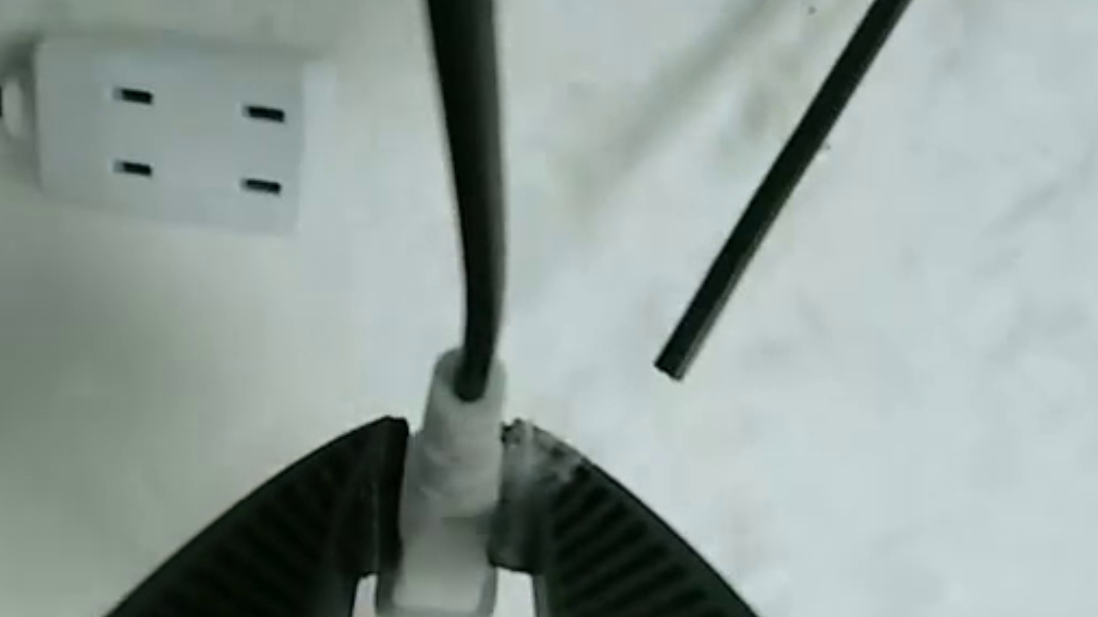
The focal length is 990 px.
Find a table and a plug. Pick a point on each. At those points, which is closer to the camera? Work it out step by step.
Table: pixel (999, 459), depth ≈ 20.2 cm
Plug: pixel (438, 555), depth ≈ 12.4 cm
Compare the depths: 12.4 < 20.2
Closer: plug
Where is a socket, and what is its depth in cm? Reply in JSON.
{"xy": [175, 131], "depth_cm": 18.1}
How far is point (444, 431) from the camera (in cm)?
11.9
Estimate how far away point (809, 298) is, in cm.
19.1
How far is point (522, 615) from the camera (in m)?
0.217
